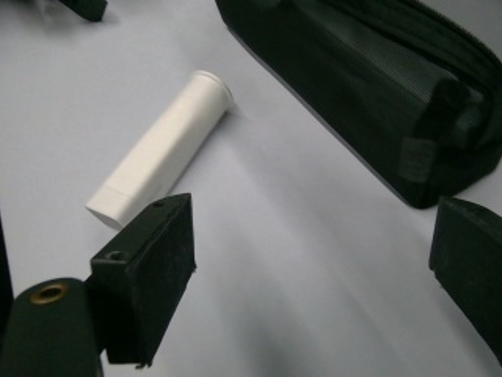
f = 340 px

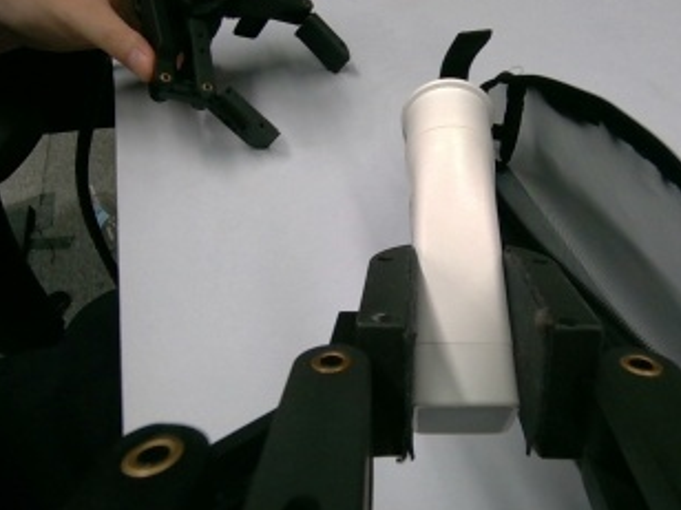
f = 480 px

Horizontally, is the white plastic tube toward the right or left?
right
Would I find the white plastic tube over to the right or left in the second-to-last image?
left
